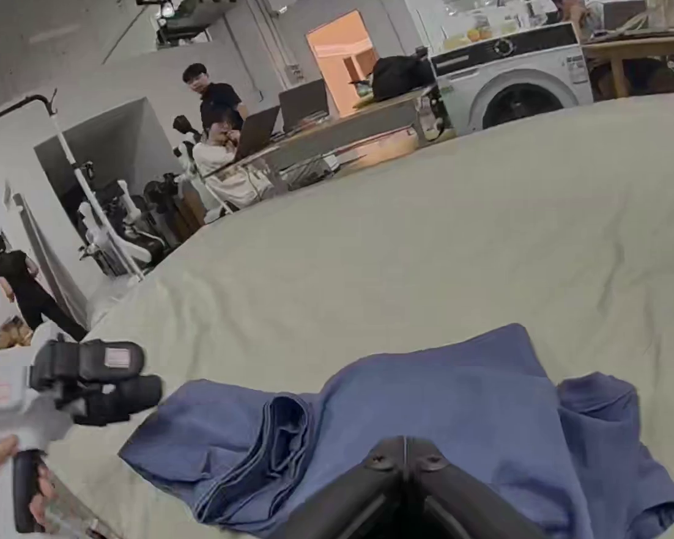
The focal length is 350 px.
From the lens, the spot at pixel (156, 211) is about four hundred seventy-one centimetres away.
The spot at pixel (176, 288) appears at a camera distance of eighty-five centimetres.
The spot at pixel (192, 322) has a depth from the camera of fifty-nine centimetres.
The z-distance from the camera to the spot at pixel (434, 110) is one hundred thirty-one centimetres.
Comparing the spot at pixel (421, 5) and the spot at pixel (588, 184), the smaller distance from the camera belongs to the spot at pixel (588, 184).
